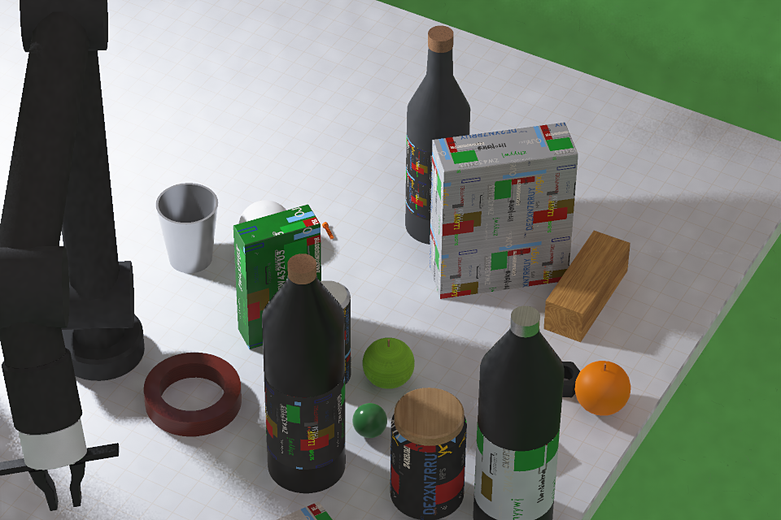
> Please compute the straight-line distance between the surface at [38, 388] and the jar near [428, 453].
about 49 centimetres
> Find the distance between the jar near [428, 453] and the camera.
about 264 centimetres
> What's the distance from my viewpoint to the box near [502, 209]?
about 290 centimetres
